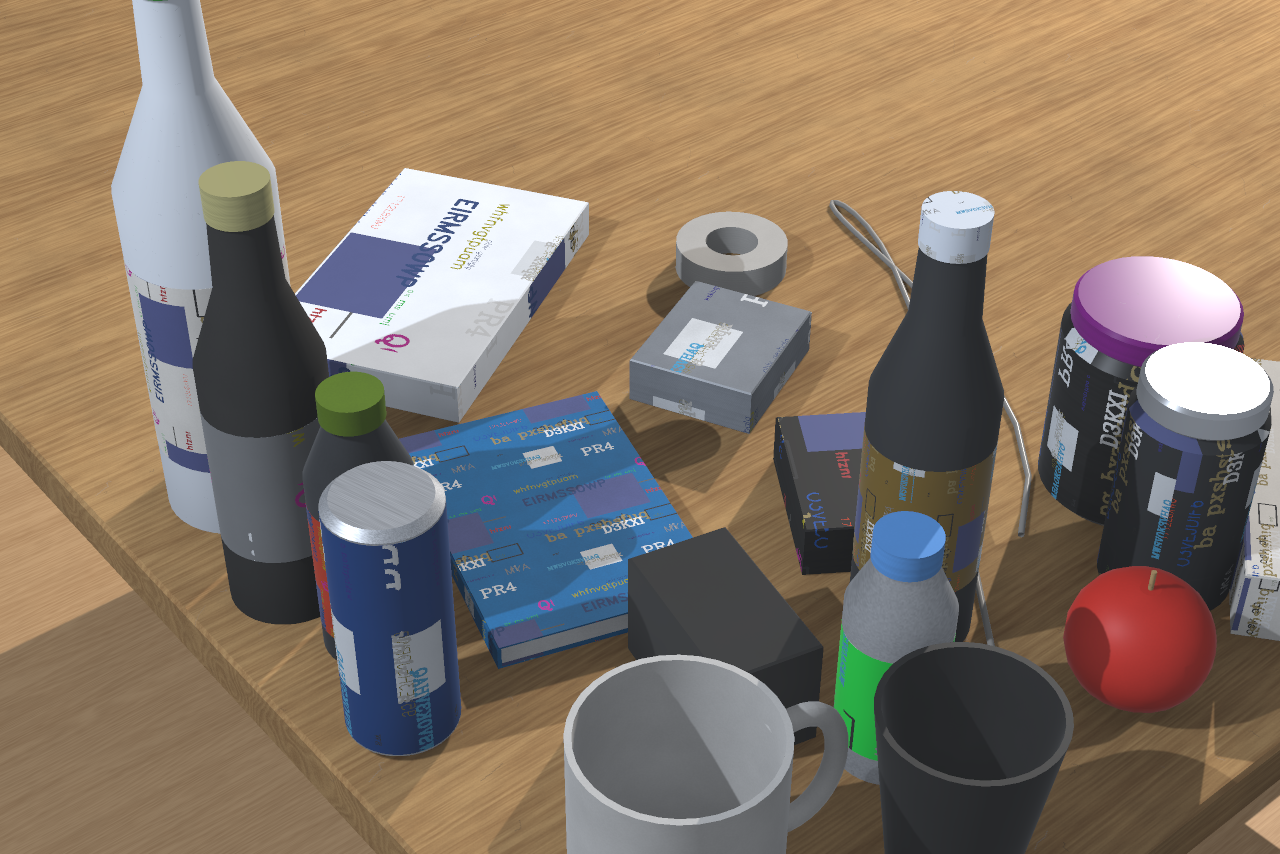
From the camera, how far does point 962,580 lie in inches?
35.70

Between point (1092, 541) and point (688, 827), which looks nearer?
point (688, 827)

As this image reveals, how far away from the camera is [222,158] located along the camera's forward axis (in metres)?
0.885

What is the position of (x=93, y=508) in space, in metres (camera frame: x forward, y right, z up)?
(1.015, -0.284, -0.042)

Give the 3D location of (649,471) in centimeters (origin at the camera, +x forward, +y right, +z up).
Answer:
(102.0, 0.5, -2.3)

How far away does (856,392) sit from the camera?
1.097 metres

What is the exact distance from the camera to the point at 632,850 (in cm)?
73.1

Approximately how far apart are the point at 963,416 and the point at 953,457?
0.069ft

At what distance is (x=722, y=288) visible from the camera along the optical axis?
3.704ft

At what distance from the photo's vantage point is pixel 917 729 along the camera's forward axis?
823mm

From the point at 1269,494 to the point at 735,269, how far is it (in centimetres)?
34.4

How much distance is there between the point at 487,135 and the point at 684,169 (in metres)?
0.140

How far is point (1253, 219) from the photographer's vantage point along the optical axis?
124.4cm

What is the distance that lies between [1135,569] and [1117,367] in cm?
10.9

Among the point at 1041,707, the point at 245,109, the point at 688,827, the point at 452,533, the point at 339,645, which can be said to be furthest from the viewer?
the point at 245,109

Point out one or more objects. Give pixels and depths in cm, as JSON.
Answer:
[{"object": "mug", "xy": [690, 761], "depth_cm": 82.0}, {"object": "jar", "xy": [1188, 466], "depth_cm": 89.0}]

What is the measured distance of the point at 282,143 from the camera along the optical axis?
4.314ft

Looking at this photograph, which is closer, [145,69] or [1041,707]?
[1041,707]
